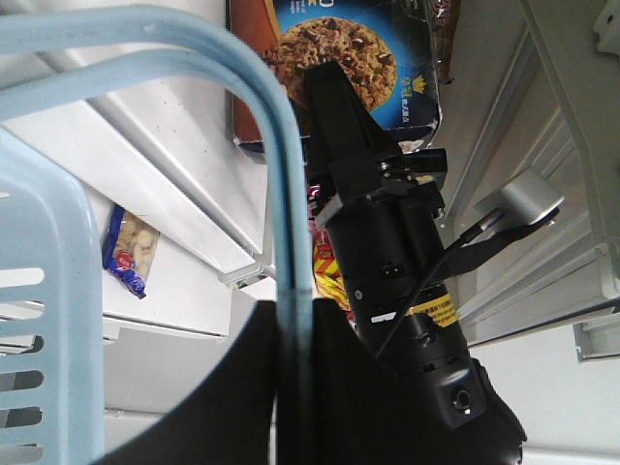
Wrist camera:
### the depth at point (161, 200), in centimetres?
24.2

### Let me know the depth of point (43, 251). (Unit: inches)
8.8

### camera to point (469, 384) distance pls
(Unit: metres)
0.271

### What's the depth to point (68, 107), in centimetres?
17.2

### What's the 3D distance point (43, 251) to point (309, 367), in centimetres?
17.7

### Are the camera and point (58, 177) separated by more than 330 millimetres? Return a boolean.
false

